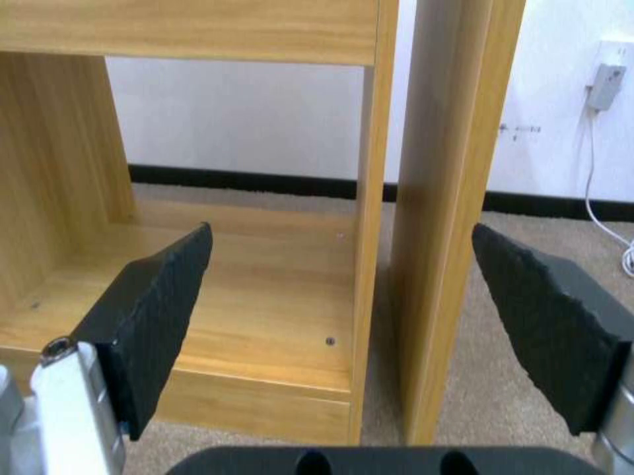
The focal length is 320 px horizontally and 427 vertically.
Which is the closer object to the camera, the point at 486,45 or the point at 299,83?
the point at 486,45

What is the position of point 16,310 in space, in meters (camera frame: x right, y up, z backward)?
(-0.487, -0.090, -0.514)

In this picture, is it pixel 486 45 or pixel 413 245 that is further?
pixel 413 245

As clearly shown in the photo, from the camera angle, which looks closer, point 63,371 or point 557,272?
point 63,371

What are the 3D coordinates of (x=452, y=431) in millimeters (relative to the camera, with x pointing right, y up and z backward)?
(208, -225, -485)

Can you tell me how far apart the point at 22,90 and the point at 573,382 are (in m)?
0.728

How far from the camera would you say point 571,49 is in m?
0.770

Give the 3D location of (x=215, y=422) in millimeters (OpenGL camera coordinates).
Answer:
(-151, -208, -473)

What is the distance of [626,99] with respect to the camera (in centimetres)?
78.7

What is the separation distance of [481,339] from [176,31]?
62.2 cm

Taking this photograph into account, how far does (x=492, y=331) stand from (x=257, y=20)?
60.6 centimetres

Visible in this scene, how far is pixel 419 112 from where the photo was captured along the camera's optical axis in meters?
0.461

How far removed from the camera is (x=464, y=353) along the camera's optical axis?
58.8 cm

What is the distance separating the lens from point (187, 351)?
0.463 m

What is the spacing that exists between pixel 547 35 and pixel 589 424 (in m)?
0.937

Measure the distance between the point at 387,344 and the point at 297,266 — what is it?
7.95 inches

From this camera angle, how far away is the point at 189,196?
39.65 inches

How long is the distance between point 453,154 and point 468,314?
1.469 ft

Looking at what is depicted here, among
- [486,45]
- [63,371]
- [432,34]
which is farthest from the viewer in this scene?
[432,34]

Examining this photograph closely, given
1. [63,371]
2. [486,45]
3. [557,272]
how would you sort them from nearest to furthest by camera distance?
[63,371]
[557,272]
[486,45]

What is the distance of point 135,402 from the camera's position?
0.073 metres

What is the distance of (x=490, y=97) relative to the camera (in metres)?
0.246

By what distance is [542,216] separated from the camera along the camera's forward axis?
3.044ft
